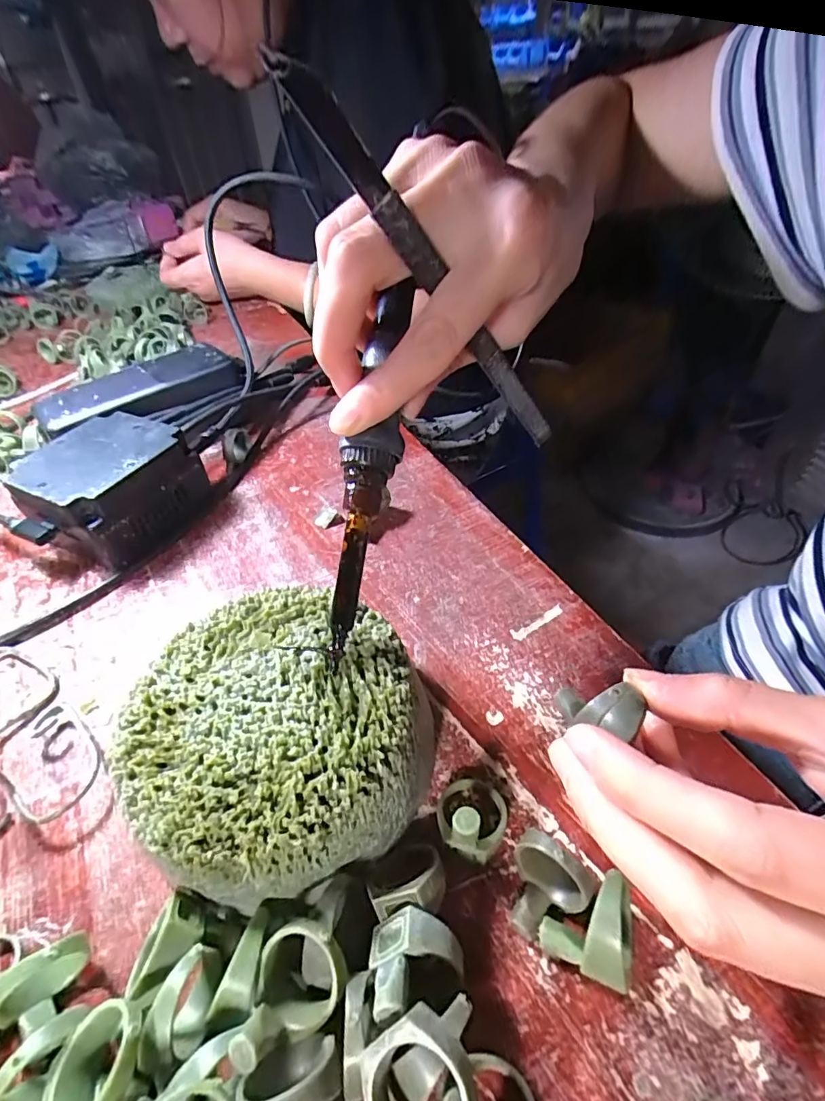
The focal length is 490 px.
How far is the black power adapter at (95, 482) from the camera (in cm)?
29.2
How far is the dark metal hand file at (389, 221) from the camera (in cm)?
16.8
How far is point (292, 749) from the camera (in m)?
0.155
